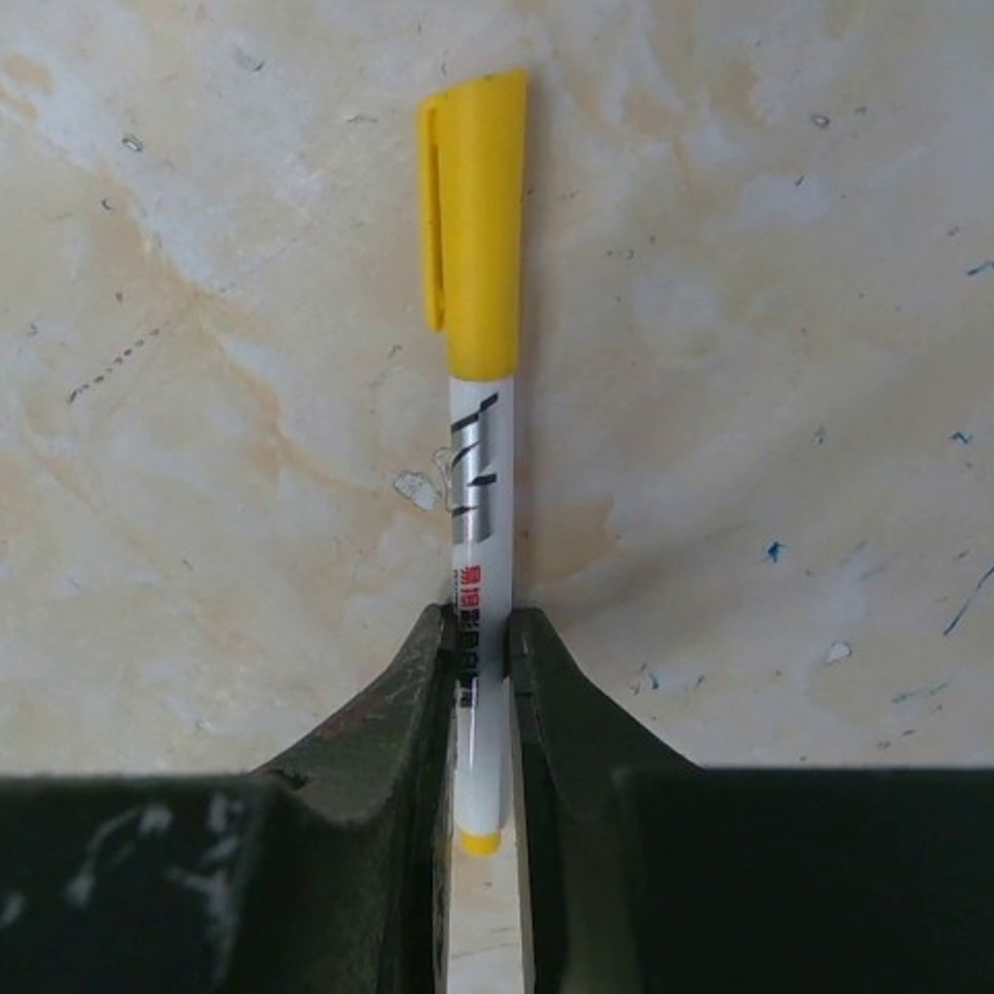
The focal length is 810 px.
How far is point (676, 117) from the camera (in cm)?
11.5
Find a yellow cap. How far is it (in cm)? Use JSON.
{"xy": [473, 123], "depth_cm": 11.1}
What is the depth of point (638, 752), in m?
0.080
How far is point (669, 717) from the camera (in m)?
0.160
